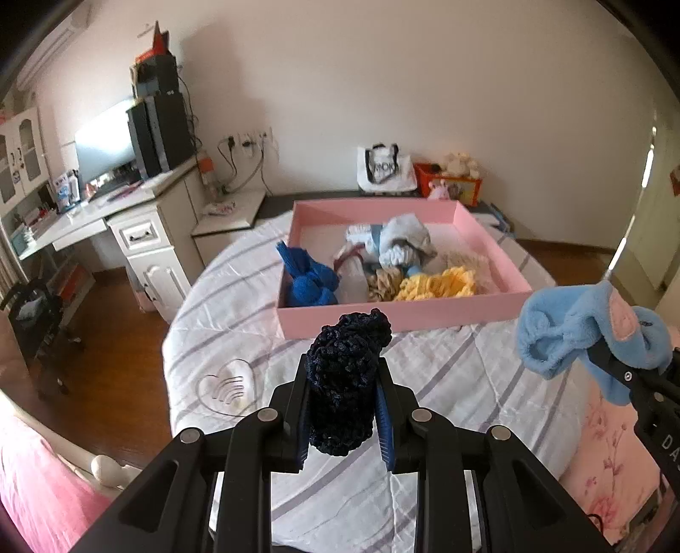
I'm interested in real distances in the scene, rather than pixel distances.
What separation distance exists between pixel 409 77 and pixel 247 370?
4.720 ft

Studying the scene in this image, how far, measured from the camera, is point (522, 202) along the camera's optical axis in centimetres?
145.0

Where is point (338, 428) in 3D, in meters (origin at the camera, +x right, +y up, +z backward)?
(-0.001, -0.050, -0.092)

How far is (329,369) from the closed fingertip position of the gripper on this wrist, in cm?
3.7

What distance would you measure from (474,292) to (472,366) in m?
0.079

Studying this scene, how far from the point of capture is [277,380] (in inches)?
9.43

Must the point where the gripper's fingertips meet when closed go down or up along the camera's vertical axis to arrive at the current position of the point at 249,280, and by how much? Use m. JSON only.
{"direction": "up", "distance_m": 0.058}

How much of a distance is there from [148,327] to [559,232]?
3.129 meters

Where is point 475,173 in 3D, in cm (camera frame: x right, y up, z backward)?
(69.9, 64.3, -112.1)

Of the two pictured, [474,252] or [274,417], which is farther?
[474,252]

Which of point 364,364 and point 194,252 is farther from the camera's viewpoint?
point 194,252

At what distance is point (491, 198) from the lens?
1437 millimetres

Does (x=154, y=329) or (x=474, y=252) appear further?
(x=154, y=329)

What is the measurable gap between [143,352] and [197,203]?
0.849m

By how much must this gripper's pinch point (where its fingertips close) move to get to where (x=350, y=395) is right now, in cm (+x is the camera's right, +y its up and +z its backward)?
(0.4, 0.0, 4.1)

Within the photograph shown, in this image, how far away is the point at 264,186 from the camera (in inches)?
51.93

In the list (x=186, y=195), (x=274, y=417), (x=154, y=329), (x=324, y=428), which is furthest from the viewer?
(x=154, y=329)

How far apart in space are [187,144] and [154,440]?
1.391m

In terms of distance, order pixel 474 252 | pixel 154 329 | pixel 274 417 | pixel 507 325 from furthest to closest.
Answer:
pixel 154 329 > pixel 474 252 > pixel 507 325 > pixel 274 417

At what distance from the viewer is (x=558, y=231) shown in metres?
1.623

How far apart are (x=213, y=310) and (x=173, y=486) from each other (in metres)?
0.291

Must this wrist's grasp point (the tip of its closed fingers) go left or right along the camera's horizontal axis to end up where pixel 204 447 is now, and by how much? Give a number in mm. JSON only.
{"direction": "left", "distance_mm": 40}

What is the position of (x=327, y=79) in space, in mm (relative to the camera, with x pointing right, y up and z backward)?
(-63, 1054, -944)

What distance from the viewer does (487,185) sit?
1.379 meters

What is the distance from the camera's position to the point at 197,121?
990 mm

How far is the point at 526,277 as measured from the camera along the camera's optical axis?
1.107 feet

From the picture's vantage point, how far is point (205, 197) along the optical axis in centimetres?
117.3
